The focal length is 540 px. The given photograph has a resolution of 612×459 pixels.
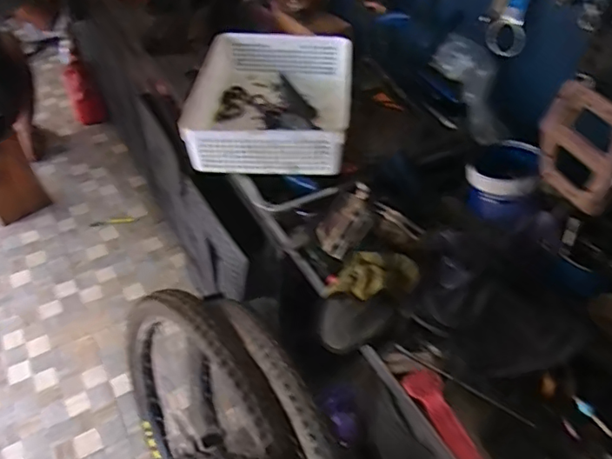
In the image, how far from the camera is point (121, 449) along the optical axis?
4.744 feet

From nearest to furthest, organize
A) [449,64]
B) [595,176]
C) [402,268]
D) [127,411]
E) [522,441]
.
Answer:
[595,176], [522,441], [402,268], [449,64], [127,411]

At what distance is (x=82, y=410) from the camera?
4.947 feet

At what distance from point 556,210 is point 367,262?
26.7cm

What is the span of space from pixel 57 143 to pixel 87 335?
3.244 feet

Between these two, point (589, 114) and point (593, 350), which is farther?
point (593, 350)

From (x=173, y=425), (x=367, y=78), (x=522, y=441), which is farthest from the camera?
(x=173, y=425)

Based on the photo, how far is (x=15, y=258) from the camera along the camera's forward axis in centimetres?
187.9

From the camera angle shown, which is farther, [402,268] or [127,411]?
[127,411]

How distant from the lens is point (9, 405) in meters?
1.53

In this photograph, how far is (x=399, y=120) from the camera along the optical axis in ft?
3.10

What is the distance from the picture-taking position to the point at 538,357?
646 mm

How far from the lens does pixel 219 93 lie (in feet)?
3.07

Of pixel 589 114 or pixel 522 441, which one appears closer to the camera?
pixel 589 114

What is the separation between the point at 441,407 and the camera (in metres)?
0.64

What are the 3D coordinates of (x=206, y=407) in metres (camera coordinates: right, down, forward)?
(-0.243, 0.434, 1.316)

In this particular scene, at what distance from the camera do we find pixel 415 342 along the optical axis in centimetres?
72.2

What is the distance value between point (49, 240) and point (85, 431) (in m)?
0.77

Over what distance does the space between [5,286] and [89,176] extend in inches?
24.04

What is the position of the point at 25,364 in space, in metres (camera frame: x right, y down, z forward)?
(-0.831, 0.401, 1.598)

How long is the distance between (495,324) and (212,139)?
17.83 inches

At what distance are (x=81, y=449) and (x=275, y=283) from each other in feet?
2.78

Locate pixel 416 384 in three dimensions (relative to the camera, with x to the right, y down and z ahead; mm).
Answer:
(136, 190, 660)
